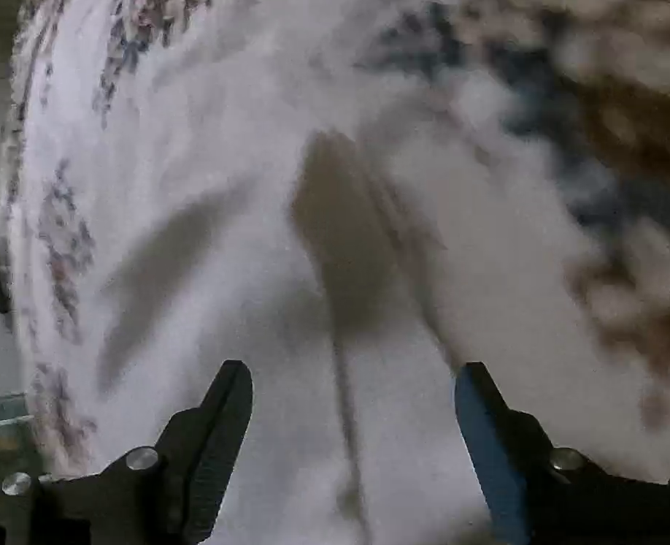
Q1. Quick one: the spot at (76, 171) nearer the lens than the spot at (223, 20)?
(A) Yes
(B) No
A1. B

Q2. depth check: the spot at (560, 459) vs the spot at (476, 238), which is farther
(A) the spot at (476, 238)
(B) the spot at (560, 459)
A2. A

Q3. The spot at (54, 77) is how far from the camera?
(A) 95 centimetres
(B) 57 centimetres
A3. B

